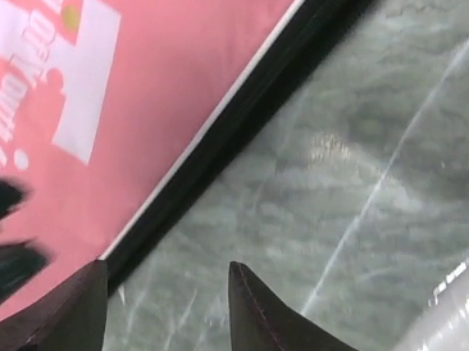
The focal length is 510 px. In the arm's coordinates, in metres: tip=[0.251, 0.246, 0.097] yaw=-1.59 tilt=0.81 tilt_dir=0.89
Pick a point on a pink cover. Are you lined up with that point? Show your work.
Pink cover: pixel (124, 18)
Spot straight below the gripper: (300, 194)
Gap right in the image ≈ -0.082 m
Gap up in the image ≈ 0.066 m
Image right, in the arm's axes = (cos(yaw), sin(yaw)) = (cos(-1.59), sin(-1.59)) = (-0.019, -1.000)
Image up, in the arm's axes = (-sin(yaw), cos(yaw)) = (1.000, -0.019)
Move = gap right × image right + gap up × image up = -0.082 × (-0.019, -1.000) + 0.066 × (1.000, -0.019) = (0.068, 0.081) m
Goal = tip + move = (0.251, 0.246) + (0.068, 0.081) = (0.319, 0.327) m
Length of the move = √(0.068² + 0.081²) = 0.106 m
Lined up (within 0.02 m)? 0.106 ≥ 0.02, so no
